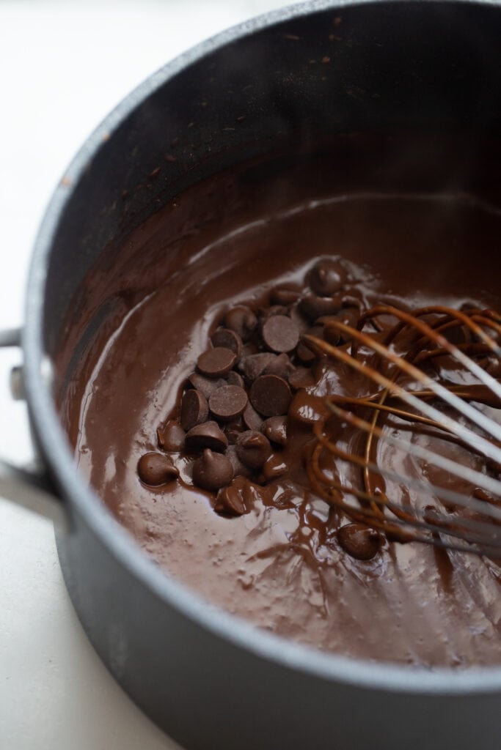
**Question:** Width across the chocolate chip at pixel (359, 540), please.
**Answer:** roughly 1.0 cm

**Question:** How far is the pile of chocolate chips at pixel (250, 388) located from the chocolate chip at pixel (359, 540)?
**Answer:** approx 4.8 cm

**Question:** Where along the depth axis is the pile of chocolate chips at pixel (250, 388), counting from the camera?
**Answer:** Around 31.7 cm.

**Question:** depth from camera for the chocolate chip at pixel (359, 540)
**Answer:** It's about 29.4 cm away.

